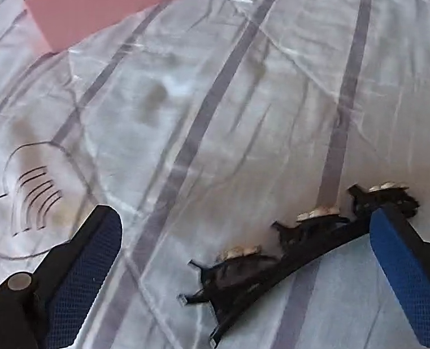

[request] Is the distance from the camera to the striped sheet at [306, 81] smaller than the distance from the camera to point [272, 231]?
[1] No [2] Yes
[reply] 1
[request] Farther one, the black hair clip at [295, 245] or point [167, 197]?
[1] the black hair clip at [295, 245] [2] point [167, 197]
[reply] 2
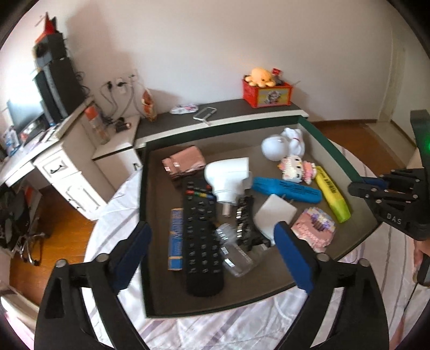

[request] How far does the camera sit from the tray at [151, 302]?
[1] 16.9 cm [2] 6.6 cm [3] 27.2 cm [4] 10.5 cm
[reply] 4
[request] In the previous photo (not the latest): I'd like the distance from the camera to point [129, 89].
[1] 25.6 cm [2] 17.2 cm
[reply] 2
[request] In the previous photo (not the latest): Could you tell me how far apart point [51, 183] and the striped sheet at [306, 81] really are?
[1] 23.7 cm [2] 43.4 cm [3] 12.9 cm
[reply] 3
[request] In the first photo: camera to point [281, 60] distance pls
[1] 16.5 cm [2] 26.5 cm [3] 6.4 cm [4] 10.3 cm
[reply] 1
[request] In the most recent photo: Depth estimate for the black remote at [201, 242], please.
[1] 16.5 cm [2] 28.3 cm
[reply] 1
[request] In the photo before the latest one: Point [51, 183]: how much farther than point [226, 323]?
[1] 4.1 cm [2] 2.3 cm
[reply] 1
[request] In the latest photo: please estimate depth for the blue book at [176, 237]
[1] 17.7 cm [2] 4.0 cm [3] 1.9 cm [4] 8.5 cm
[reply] 1
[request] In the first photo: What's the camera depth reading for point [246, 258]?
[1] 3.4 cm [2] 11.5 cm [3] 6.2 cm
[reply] 2
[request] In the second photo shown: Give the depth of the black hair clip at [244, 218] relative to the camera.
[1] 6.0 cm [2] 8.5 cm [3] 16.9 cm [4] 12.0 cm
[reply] 3
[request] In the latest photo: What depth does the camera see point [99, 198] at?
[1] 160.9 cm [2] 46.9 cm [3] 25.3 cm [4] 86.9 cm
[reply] 4
